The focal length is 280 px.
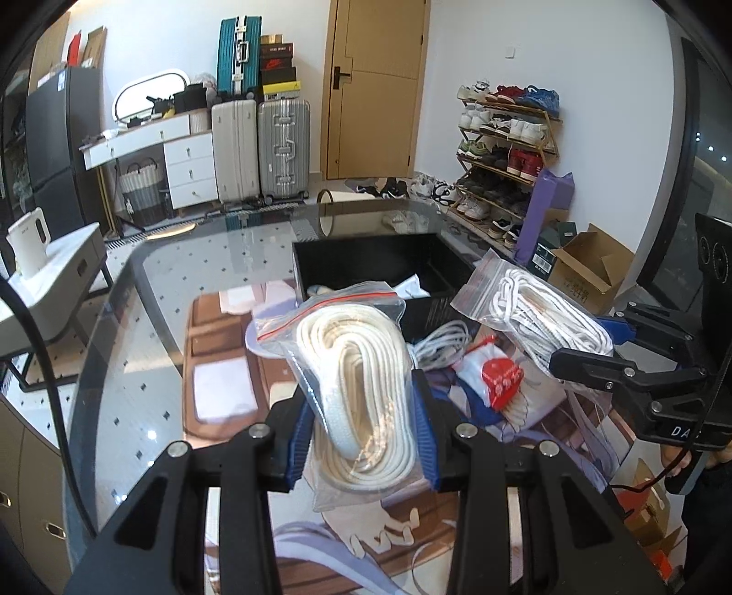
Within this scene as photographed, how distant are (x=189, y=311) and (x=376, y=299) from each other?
26.2cm

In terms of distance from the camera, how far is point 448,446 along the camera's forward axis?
73 millimetres

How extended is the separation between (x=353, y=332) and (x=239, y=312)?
224 mm

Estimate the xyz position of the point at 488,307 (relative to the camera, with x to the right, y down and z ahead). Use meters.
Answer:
(0.073, 0.002, 0.155)

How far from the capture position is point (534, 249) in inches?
50.34

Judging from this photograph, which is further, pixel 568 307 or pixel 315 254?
pixel 315 254

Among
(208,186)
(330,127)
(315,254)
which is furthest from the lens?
(330,127)

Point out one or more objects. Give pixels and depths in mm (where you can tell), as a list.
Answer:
- printed mat [219,380]: 225 mm
- black box [366,260]: 319 mm
- flat-rope bag [357,380]
- worktop [137,348]: 239 mm

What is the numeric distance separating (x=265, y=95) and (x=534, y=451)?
2.05 metres

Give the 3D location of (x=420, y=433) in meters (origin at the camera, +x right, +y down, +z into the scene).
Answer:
(0.019, 0.044, 0.087)

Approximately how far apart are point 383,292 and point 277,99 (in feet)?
6.32

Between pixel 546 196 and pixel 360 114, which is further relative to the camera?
pixel 360 114

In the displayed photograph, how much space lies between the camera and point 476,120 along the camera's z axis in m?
1.35

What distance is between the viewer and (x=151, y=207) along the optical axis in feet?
4.79

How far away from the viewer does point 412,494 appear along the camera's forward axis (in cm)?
16.4

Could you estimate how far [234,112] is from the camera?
4.264 ft

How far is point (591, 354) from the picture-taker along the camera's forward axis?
0.11 meters

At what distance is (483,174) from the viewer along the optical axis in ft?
5.41
